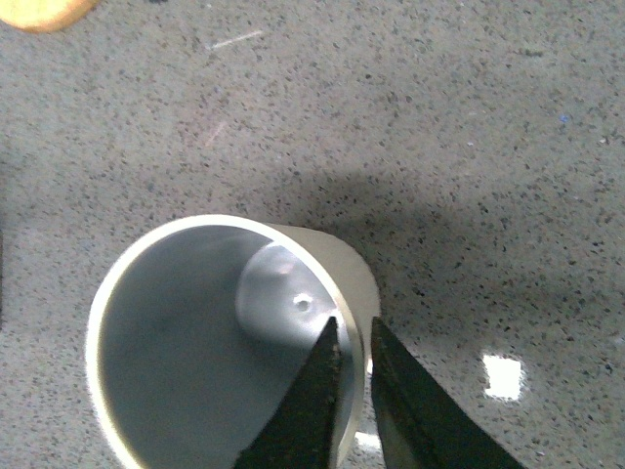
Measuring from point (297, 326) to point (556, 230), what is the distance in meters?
0.123

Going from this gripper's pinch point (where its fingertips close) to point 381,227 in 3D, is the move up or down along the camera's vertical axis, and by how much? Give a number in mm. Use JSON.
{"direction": "up", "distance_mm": 28}

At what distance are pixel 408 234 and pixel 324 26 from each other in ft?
0.383

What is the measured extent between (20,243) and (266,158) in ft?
0.607

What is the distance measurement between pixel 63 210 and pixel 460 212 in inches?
9.44

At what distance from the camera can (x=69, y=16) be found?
0.248m

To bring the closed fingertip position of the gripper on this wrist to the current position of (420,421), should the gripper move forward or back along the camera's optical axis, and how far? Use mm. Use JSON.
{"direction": "back", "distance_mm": 36}

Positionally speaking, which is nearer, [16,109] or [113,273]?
[113,273]

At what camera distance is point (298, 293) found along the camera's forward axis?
188 millimetres

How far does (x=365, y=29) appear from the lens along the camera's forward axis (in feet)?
0.642

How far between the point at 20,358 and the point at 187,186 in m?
0.167

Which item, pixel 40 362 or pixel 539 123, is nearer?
pixel 539 123

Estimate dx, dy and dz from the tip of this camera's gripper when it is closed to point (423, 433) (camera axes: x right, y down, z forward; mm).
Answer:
(10, 9, -38)

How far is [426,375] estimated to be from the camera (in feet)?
0.251

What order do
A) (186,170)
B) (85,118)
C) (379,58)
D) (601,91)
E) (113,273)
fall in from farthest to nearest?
(85,118), (186,170), (379,58), (601,91), (113,273)

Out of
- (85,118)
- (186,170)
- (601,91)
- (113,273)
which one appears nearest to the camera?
(113,273)

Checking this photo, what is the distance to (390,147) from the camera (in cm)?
19.0

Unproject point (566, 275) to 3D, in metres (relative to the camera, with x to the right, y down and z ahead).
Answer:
(0.108, 0.015, 0.165)

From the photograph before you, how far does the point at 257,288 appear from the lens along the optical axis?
18.8 cm

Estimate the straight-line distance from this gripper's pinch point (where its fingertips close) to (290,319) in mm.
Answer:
91

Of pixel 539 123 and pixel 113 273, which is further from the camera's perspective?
pixel 539 123

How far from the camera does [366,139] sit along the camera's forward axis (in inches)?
7.61

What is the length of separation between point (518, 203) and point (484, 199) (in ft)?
0.046

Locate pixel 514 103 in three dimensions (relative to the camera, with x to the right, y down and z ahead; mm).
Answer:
(91, -61, 174)

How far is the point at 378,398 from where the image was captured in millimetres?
88

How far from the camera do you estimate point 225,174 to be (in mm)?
216

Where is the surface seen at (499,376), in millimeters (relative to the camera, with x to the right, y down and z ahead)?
(82, 61, 171)
